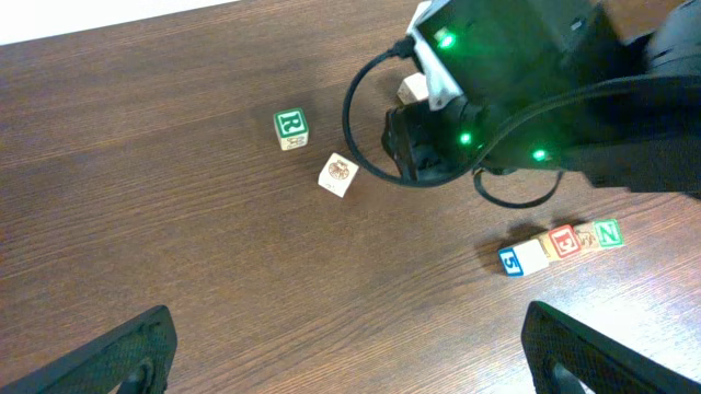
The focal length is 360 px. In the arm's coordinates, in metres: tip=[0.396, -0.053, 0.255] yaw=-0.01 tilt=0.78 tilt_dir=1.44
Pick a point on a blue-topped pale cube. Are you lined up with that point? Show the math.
Blue-topped pale cube: pixel (524, 258)
Going straight down, the gripper lands at: (318, 316)
Offset right in the picture ≈ 0.204 m
Offset up in the picture ≈ 0.056 m
Picture right, in the arm's axes = (cos(yaw), sin(yaw)) = (cos(-0.01), sin(-0.01)) = (1.000, -0.010)
Picture up, in the arm's axes = (-sin(yaw), cos(yaw)) = (0.010, 1.000)
Move = offset right × picture right + offset up × picture up = 0.204 × (1.000, -0.010) + 0.056 × (0.010, 1.000) = (0.205, 0.054) m
Target = tip + move = (0.396, -0.053) + (0.205, 0.054) = (0.601, 0.001) m
Length of the move = √(0.205² + 0.054²) = 0.212 m
Lined up (within 0.02 m)? 0.212 ≥ 0.02, so no
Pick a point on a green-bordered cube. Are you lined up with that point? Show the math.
Green-bordered cube: pixel (290, 122)
Going straight down, the gripper lands at: (318, 316)
Offset right in the picture ≈ -0.036 m
Offset up in the picture ≈ 0.190 m
Picture right, in the arm's axes = (cos(yaw), sin(yaw)) = (cos(-0.01), sin(-0.01)) = (1.000, -0.010)
Picture up, in the arm's axes = (-sin(yaw), cos(yaw)) = (0.010, 1.000)
Move = offset right × picture right + offset up × picture up = -0.036 × (1.000, -0.010) + 0.190 × (0.010, 1.000) = (-0.034, 0.190) m
Target = tip + move = (0.396, -0.053) + (-0.034, 0.190) = (0.362, 0.137) m
Length of the move = √((-0.034)² + 0.190²) = 0.193 m
Lined up (within 0.02 m)? 0.193 ≥ 0.02, so no
